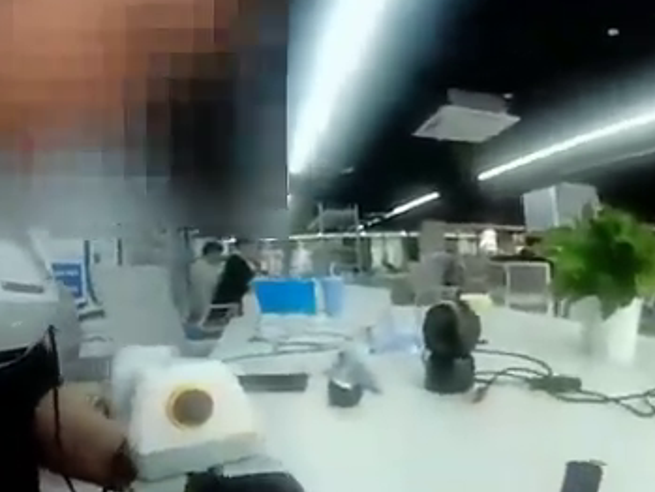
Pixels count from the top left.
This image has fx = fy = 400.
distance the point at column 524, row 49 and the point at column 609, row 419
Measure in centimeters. It comes to 315.6cm.
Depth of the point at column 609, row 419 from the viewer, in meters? The camera is 0.391m from the point at column 609, row 419.
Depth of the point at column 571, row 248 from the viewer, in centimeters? About 71.4cm.
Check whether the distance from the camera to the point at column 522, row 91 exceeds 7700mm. No
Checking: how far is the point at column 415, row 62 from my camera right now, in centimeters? Maybe 311.4cm.
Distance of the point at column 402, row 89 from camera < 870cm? Yes
